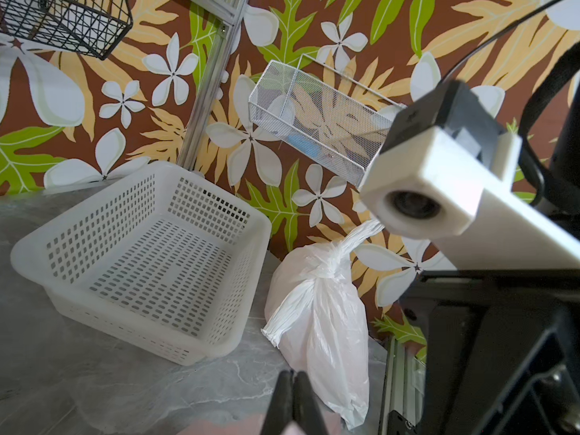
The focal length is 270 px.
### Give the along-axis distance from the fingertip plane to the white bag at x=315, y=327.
26.2 cm

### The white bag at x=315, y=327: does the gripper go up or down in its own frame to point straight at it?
down

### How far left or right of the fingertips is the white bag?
right by 4.0 cm

